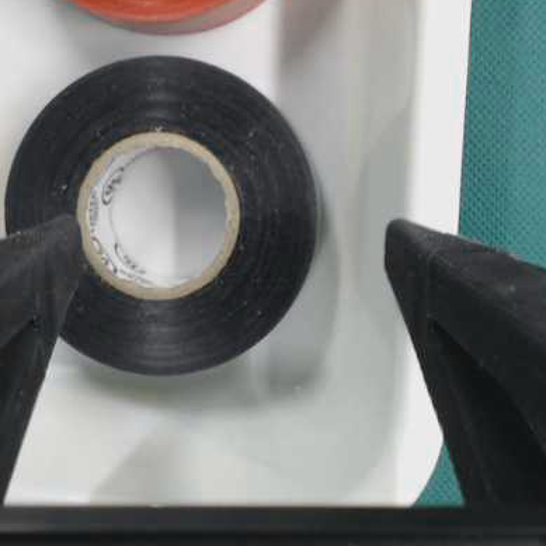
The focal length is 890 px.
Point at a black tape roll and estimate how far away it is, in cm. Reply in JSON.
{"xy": [135, 327], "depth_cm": 19.8}
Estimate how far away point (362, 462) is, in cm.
17.7
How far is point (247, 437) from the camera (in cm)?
20.6
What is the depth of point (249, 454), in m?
0.201
